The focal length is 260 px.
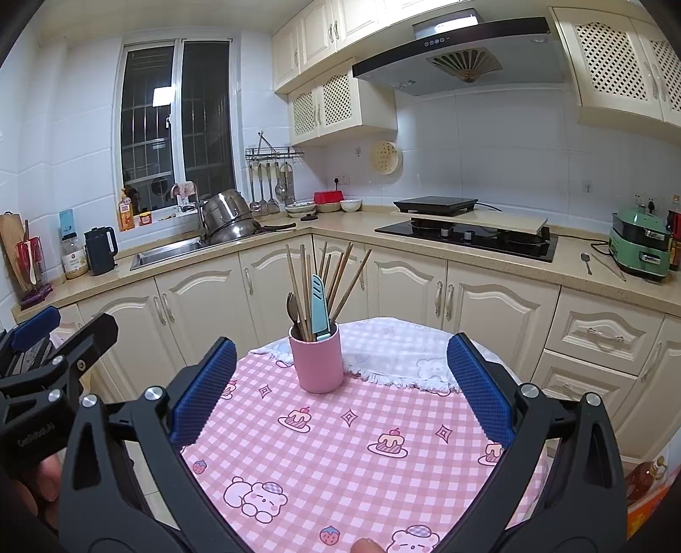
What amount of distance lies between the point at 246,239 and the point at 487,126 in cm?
135.9

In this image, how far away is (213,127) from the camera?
58.51 inches

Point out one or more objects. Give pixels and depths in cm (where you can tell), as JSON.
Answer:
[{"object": "light-blue sheathed knife", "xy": [320, 309], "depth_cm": 43.9}, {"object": "dark spoon", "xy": [292, 309], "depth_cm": 44.4}, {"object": "green appliance", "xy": [640, 245]}, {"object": "pink checked cloth", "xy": [340, 448], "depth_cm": 31.3}, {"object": "pink cup", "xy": [317, 363], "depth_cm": 39.9}, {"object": "black hob", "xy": [469, 236], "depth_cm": 87.1}]

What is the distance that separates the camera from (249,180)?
5.561 feet

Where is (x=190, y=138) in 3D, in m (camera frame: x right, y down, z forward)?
(-1.028, -0.924, 1.410)

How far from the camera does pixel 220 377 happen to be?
0.09 metres

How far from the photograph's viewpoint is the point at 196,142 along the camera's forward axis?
4.733ft

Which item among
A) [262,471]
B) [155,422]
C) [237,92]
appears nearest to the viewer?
[155,422]

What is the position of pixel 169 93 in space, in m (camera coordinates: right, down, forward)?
(-1.182, -1.223, 1.184)

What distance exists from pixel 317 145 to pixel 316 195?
16.66 inches

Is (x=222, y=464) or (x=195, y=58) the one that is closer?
(x=222, y=464)

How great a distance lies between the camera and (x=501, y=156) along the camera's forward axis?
3.395 feet

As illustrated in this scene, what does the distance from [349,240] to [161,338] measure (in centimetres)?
102.4

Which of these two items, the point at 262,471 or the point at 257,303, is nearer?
the point at 262,471

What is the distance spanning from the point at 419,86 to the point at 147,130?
171.3 cm

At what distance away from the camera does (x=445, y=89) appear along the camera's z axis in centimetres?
109.2

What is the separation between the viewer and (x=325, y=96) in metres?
1.38

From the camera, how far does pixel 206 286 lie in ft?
3.70
